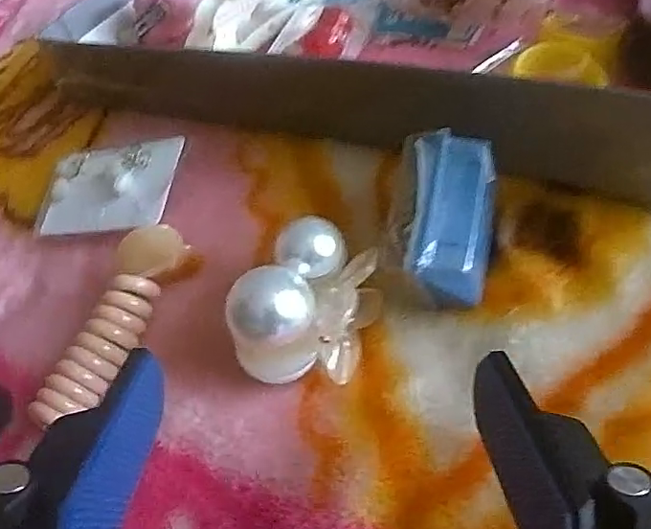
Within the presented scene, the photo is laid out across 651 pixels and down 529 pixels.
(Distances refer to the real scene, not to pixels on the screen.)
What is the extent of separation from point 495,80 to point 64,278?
169 mm

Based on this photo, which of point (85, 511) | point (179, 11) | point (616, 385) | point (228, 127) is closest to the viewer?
point (85, 511)

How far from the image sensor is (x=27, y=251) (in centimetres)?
22.5

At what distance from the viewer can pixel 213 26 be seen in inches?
9.76

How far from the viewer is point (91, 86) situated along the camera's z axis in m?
0.264

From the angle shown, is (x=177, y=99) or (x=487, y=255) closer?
(x=487, y=255)

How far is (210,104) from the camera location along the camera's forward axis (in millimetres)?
231

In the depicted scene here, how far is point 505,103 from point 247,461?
0.414ft

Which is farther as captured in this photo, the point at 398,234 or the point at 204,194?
the point at 204,194

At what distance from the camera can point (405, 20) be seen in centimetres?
26.0

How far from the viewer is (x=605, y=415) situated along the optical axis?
0.138 meters

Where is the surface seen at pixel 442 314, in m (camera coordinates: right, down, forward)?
(0.034, 0.015, 0.170)

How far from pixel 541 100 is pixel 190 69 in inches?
5.25

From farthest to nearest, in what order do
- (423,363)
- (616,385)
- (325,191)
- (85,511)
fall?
(325,191) → (423,363) → (616,385) → (85,511)

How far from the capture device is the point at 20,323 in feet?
0.665

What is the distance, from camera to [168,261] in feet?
0.597

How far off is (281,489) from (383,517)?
0.028 meters

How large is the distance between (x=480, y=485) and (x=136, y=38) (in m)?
0.288

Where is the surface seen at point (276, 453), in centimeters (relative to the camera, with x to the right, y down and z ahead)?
(-1.3, 5.2, 15.6)

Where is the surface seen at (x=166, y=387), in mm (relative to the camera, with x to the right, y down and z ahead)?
(-49, 38, 174)

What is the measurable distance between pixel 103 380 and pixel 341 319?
0.254 ft

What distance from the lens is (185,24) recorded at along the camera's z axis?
288mm
